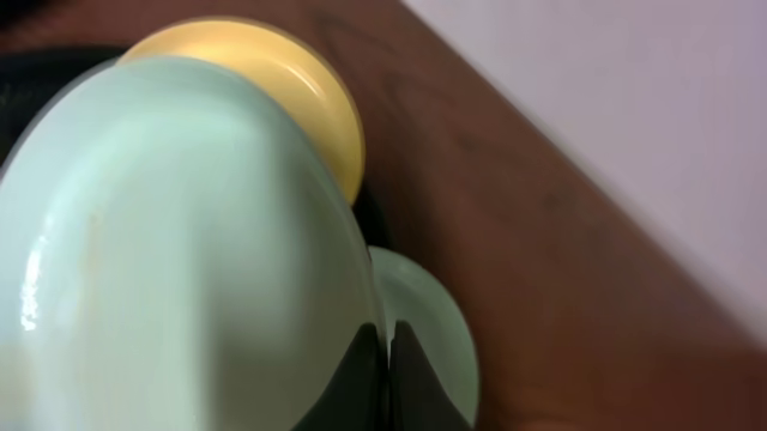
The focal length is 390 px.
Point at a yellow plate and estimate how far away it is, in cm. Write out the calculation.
Pixel: (243, 46)
Endpoints: (168, 27), (363, 145)
Size in pixels = sqrt((363 - 168)^2 + (145 - 27)^2) = 228 px
Real size ≈ 15.9 cm
Distance = focal length * real size / size in pixels = 390 * 15.9 / 228 = 27.2 cm
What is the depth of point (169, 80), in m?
0.126
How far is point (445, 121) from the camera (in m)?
0.415
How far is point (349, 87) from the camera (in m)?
0.377
